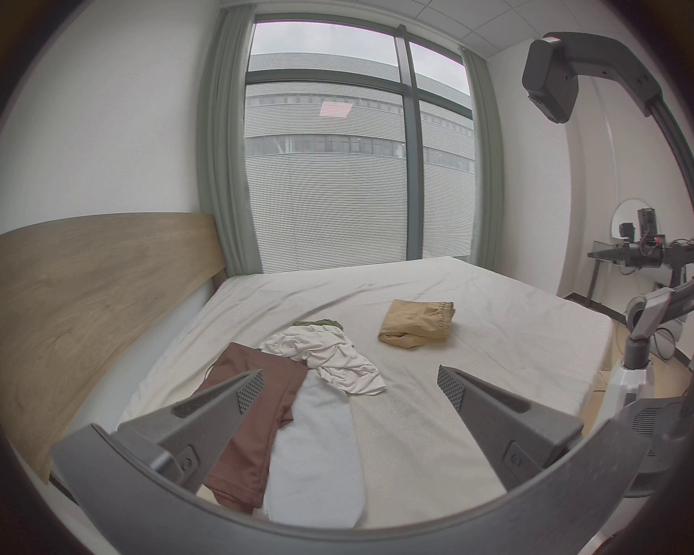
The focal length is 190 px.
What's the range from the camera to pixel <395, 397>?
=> 38cm
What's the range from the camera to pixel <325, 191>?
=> 140cm
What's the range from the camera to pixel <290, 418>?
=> 30cm
